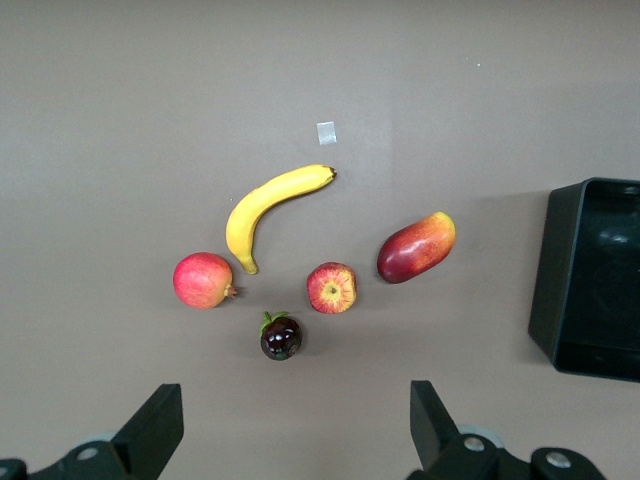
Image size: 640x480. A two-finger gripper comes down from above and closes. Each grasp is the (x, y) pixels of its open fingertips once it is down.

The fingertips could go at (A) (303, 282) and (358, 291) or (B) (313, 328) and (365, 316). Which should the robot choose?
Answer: A

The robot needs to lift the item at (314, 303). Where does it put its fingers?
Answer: [[300, 284], [362, 287]]

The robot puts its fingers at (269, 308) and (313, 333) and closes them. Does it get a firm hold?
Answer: No

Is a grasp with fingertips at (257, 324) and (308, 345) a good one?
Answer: Yes

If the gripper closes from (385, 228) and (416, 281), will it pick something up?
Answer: Yes

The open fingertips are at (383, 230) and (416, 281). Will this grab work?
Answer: Yes

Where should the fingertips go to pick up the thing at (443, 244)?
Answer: [[400, 221], [429, 273]]

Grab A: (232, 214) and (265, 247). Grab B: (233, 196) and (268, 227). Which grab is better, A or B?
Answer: B

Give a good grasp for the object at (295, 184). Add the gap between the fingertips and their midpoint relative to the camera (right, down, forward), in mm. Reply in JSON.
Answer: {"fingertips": [[247, 186], [279, 213]], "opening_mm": 59, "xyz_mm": [-85, -63, 551]}

